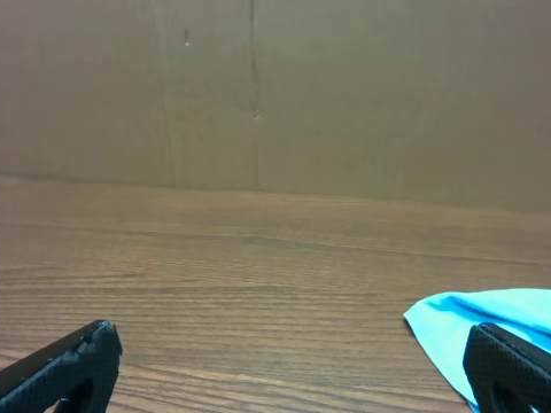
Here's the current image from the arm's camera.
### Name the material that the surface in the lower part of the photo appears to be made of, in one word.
Wood

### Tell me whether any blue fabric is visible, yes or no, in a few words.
Yes, at the right edge.

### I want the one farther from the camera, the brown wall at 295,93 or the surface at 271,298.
the brown wall at 295,93

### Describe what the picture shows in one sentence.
Two dark gripper fingers reach in at the lower corners over a brown wood-grain surface, with a bright blue cloth at the right edge and a plain brown upright panel behind.

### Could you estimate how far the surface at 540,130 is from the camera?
about 54.0 centimetres

